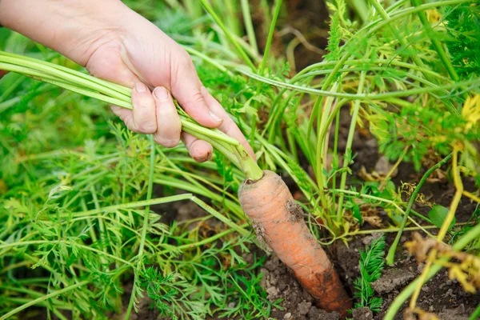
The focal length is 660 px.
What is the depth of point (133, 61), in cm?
58.0
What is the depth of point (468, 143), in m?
0.45
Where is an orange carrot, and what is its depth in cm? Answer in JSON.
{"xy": [293, 239], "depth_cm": 57.2}
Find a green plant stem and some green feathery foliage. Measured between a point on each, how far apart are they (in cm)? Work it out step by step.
Green plant stem: at (350, 146), depth: about 58.7 cm
Green feathery foliage: at (370, 274), depth: about 57.4 cm
Gap across the image: about 11.2 cm
Depth gap = 58.7 - 57.4 = 1.3 cm
Straight-line distance = sqrt(gap across the image^2 + depth gap^2) = sqrt(11.2^2 + 1.3^2) = 11.3 cm
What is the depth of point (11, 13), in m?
0.59
